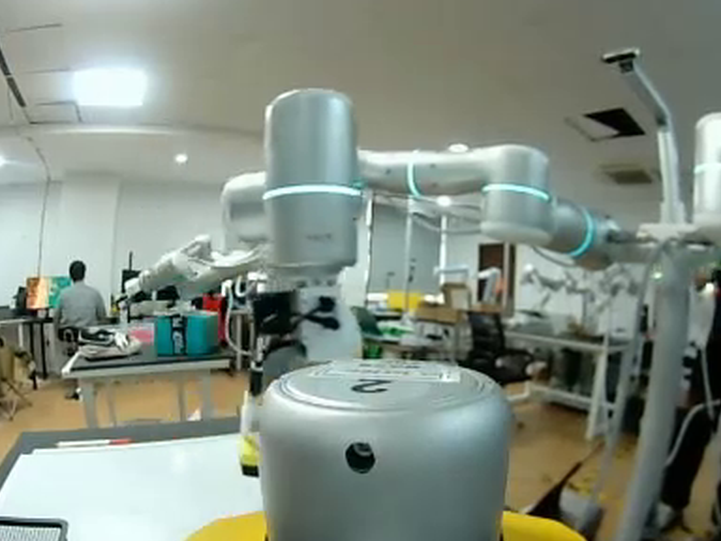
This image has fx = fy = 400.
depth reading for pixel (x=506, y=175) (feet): 2.2
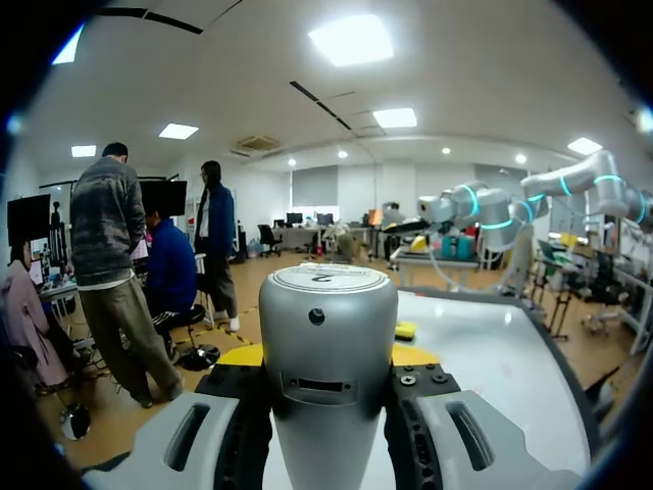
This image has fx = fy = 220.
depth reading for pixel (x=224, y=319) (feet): 6.8
